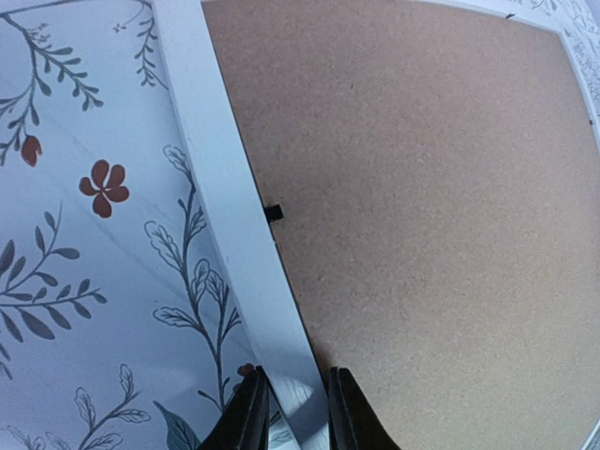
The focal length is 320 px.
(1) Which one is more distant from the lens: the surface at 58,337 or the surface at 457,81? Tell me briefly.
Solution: The surface at 457,81 is farther.
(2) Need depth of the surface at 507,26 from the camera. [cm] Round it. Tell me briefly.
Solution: Around 17 cm.
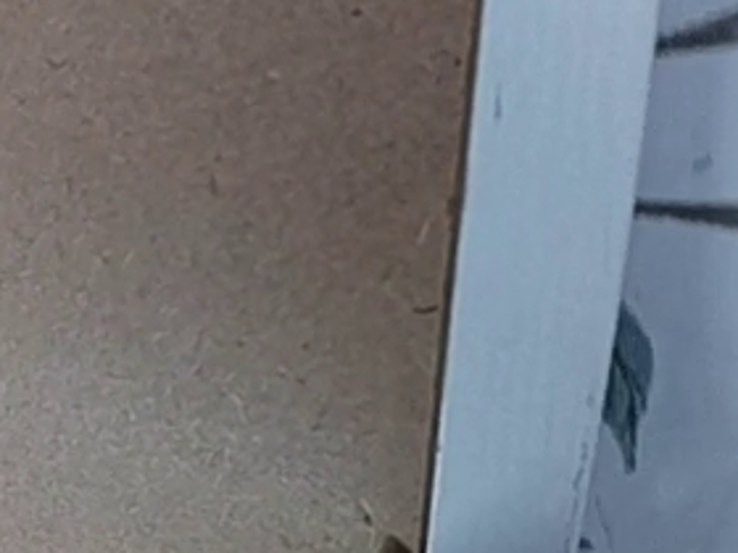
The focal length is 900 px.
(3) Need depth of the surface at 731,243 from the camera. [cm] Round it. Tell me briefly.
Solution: Around 9 cm.
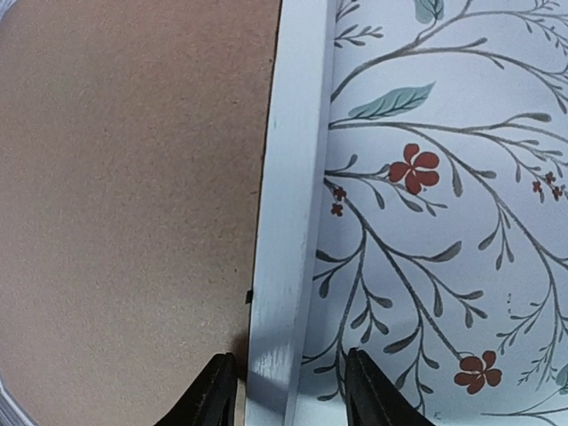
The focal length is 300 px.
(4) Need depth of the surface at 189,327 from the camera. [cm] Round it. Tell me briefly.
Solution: Around 11 cm.
